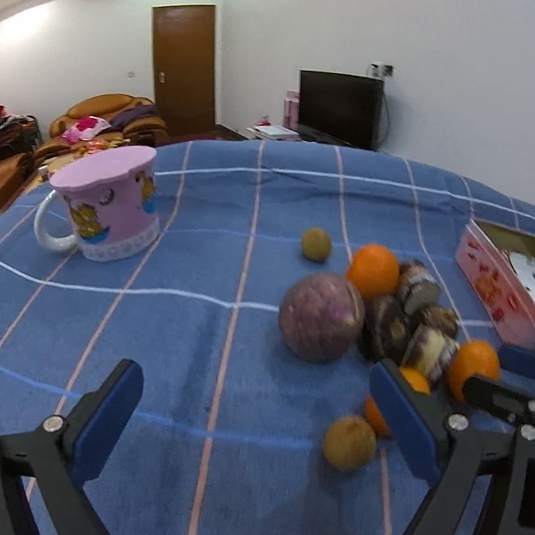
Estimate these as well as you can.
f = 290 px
In reality, the purple round fruit @ 323,309 is 4cm wide.
Measured point to point, the blue cloth @ 27,331 and the pink mug @ 105,188 are 12cm apart.
The estimated depth of the blue cloth @ 27,331 from the camera is 16cm.
